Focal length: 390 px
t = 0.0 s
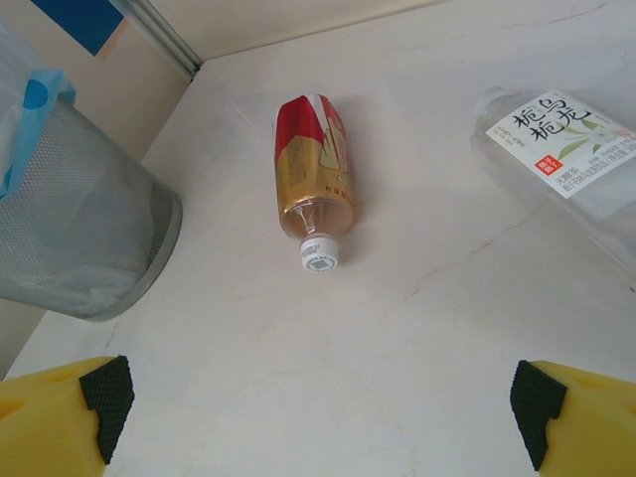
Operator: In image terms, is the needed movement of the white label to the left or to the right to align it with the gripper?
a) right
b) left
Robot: b)
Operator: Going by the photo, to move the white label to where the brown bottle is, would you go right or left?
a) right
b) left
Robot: b)
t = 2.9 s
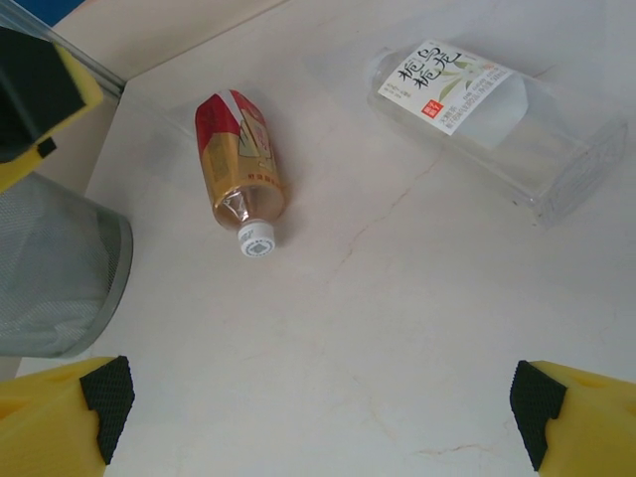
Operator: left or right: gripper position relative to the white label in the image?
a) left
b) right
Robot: a)
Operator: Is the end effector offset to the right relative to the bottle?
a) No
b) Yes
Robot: b)
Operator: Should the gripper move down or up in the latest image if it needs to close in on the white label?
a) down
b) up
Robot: b)
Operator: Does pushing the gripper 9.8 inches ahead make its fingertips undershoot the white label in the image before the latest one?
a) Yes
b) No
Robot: b)
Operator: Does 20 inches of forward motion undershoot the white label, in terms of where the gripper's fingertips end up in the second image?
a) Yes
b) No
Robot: b)
